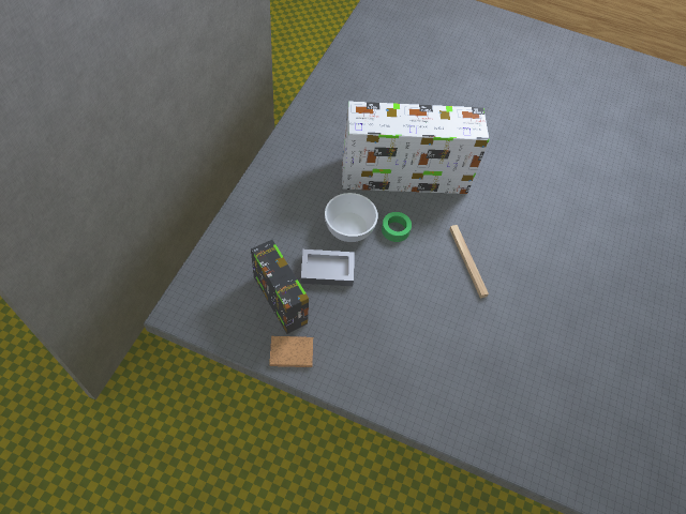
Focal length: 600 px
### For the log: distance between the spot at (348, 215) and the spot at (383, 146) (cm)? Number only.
13.4

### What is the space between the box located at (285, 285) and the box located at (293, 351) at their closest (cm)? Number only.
0.6

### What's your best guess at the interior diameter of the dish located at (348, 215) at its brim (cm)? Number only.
8.1

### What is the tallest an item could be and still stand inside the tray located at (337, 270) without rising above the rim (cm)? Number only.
1.0

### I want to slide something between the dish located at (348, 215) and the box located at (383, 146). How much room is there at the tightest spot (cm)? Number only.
3.6

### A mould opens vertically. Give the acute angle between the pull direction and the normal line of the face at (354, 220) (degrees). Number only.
1

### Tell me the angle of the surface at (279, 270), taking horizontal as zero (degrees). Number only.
0

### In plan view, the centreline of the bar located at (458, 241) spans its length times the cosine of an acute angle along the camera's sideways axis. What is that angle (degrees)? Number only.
74

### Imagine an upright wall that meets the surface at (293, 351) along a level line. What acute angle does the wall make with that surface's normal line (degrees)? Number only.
0

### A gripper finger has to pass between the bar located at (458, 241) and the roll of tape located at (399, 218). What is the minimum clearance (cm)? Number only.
6.8

